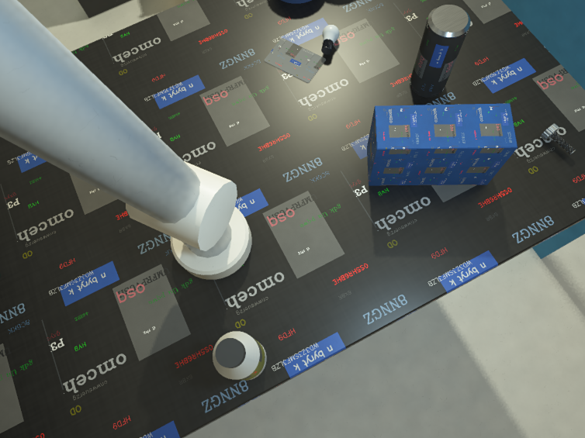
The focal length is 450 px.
[request] Determine whether the bulb at pixel [329, 38] is located at a distance greater than 400 millimetres from the camera. True or false?
[reply] True
[request] Is point [337, 52] less than 1000 millimetres from the camera? True or false?
[reply] True
[request] what's the real distance the bottle at pixel [239, 356] to the can at pixel [439, 50]
Report lengths in mm.
[reply] 457 millimetres
[request] Distance from camera: which is greater, the bottle at pixel [239, 356] or point [375, 111]?
[reply] Point [375, 111]
[request] Next, the distance between point [337, 52] and the box at pixel [439, 143]. Report lengths in mm.
[reply] 279 millimetres
[request] What's the depth of the can at pixel [439, 50] in this frame in mm?
[reply] 593 millimetres
[request] So how far away from us is the box at pixel [439, 143] in this picture in mm?
[reply] 546 millimetres
